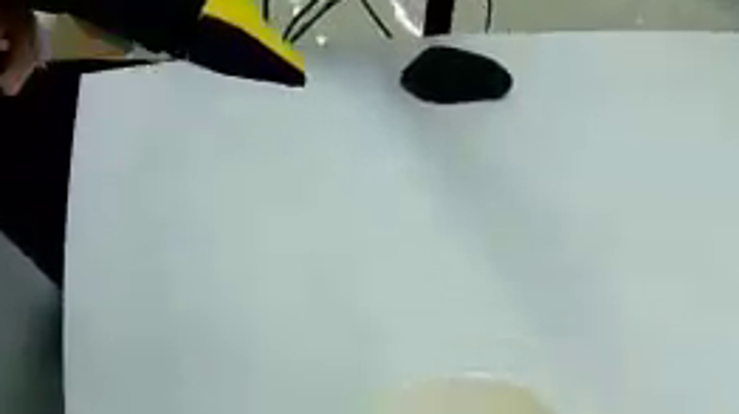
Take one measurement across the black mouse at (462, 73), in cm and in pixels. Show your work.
True size: about 10.4 cm
Edges: (401, 73), (509, 73)
Size in the image = 509 - 401 = 108 px
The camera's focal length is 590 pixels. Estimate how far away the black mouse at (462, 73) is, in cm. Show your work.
Distance from the camera = focal length * true size / size in the image = 590 * 10.4 / 108 = 56.8 cm
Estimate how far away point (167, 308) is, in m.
0.32
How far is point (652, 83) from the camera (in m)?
0.62
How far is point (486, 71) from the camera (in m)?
0.54
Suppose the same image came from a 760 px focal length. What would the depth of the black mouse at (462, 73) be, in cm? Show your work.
Distance from the camera = focal length * true size / size in the image = 760 * 10.4 / 108 = 73.2 cm
